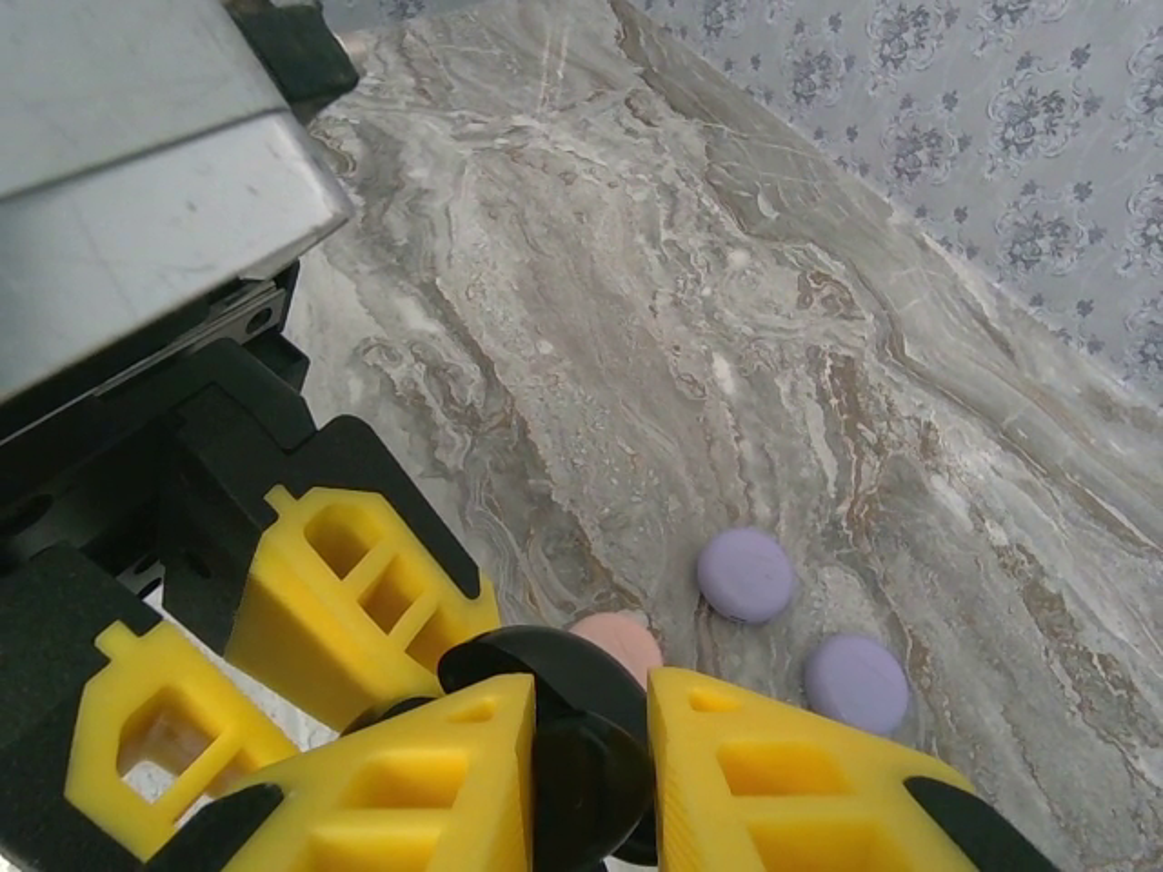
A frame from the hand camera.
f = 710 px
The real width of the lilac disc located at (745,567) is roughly 5 centimetres.
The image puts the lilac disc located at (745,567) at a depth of 36 centimetres.
